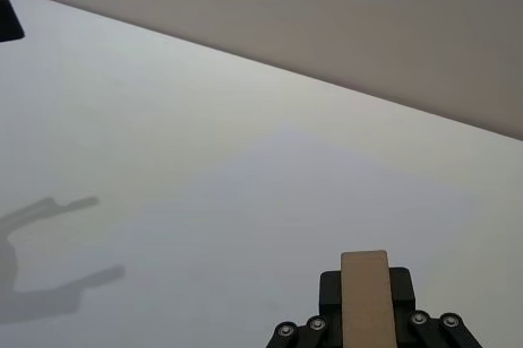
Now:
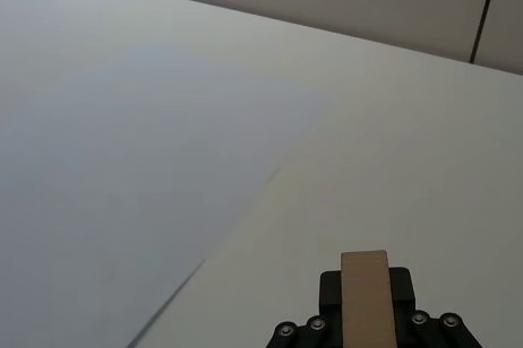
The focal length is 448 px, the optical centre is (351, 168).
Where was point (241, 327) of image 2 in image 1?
out of view
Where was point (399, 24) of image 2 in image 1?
out of view
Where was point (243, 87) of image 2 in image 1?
[376, 177]
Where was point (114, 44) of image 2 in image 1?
[250, 121]
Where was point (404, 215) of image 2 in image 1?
out of view
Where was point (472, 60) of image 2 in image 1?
out of view
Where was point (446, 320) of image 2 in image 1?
on the gripper
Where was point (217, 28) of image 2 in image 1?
[344, 110]
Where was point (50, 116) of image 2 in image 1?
[197, 195]
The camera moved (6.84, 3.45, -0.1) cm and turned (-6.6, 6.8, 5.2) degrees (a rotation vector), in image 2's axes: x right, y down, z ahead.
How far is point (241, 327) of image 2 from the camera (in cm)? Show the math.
Match in image 1: out of view, so can't triangulate
Depth ~ 22.9 cm
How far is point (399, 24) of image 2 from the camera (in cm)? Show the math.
Match in image 1: out of view, so can't triangulate
Depth ~ 46.2 cm
